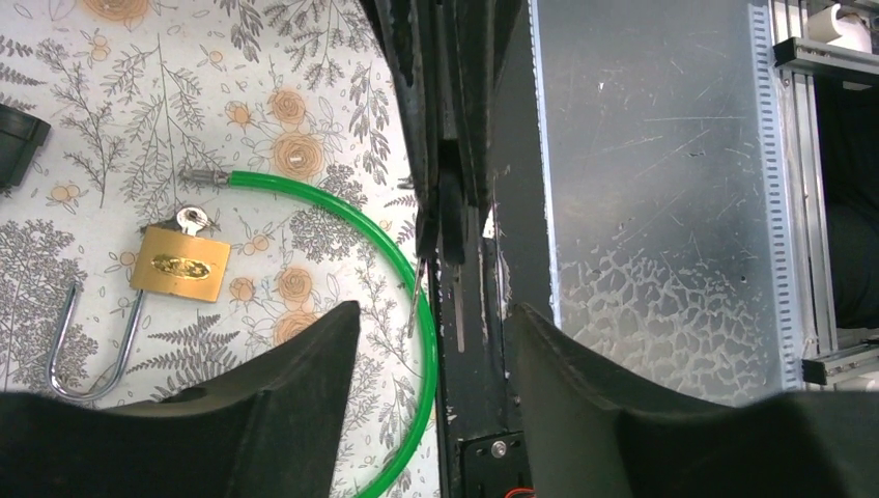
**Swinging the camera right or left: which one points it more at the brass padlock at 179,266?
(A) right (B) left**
(B)

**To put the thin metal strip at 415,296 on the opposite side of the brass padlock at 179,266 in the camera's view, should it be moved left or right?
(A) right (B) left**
(B)

